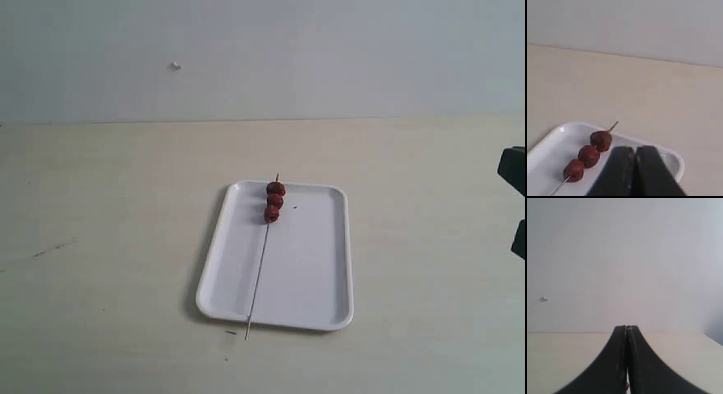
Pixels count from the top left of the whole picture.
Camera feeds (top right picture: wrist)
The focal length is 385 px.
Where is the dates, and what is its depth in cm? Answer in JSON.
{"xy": [590, 154], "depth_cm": 47.5}
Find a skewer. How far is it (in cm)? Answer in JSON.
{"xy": [573, 170], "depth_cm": 45.9}
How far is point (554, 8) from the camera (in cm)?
73.3
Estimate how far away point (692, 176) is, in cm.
45.7
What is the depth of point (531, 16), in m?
0.77
